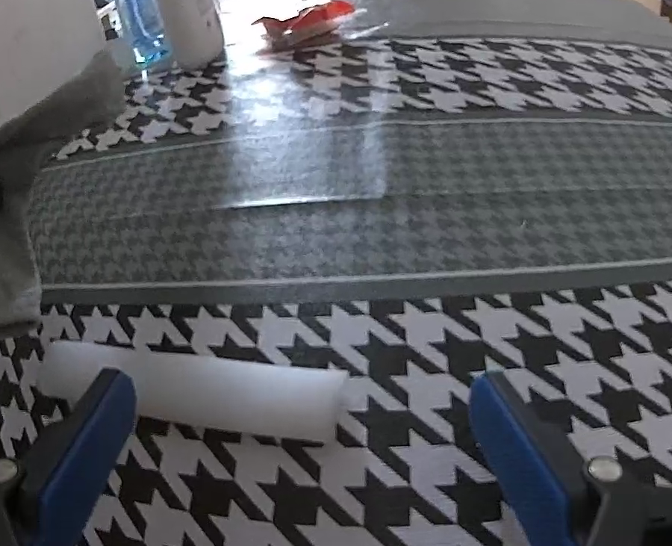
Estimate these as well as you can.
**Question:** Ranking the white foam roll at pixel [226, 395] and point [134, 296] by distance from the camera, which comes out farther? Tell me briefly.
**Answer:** I think point [134, 296].

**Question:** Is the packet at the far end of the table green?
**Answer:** No, the packet at the far end of the table is red, with some clear plastic.

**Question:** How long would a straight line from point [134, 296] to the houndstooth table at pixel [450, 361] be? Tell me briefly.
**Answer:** Roughly 12.0 centimeters in a straight line.

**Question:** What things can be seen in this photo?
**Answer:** There's a white cylinder, a houndstooth-patterned table covering, a red packet, a clear blue container, a white bottle-like object, some grey fabric and two blue gripper fingers.

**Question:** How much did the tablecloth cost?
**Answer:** The photo can't show what the tablecloth cost, so I can't tell.

